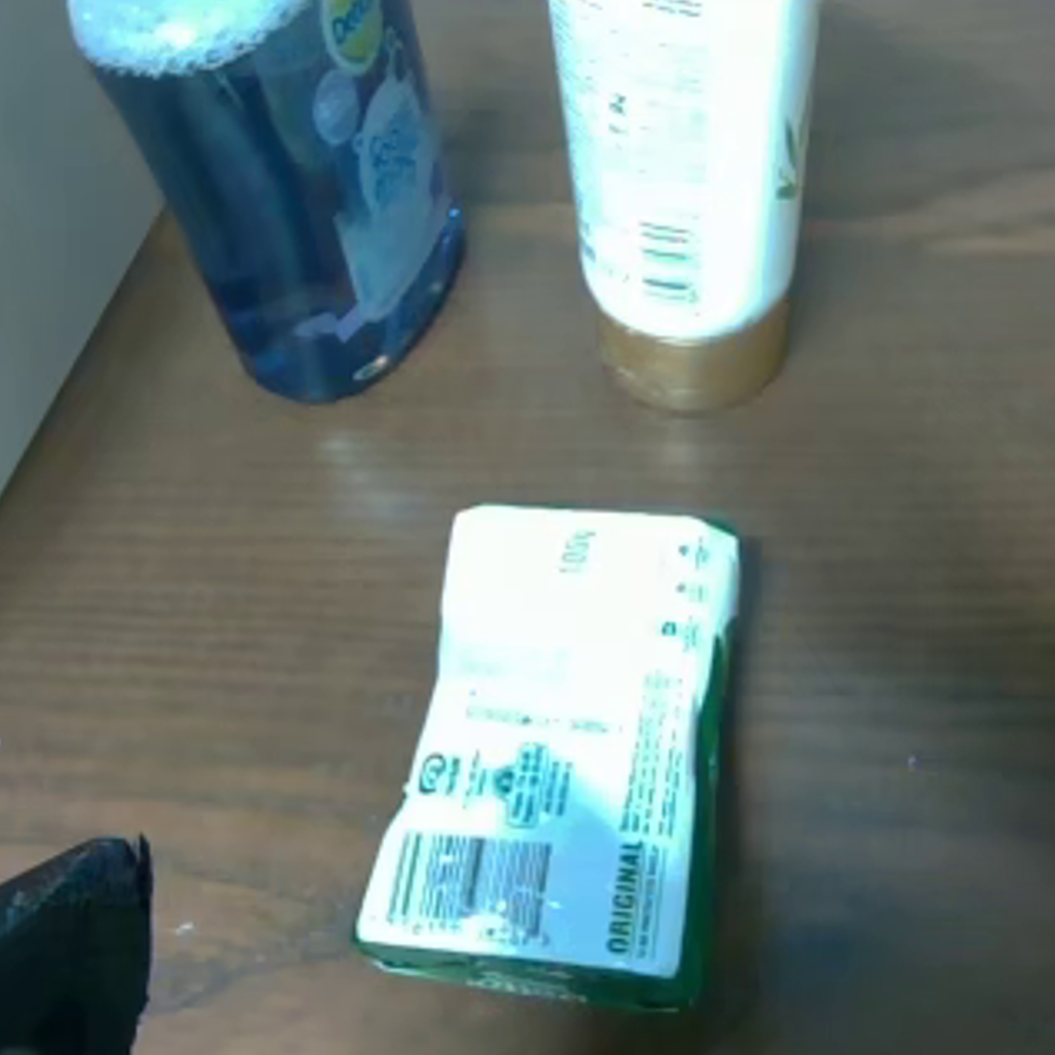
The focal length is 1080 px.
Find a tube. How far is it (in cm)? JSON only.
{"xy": [677, 21], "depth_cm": 18.2}
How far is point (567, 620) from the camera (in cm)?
19.7
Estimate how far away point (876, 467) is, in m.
0.25
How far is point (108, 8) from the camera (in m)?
0.19
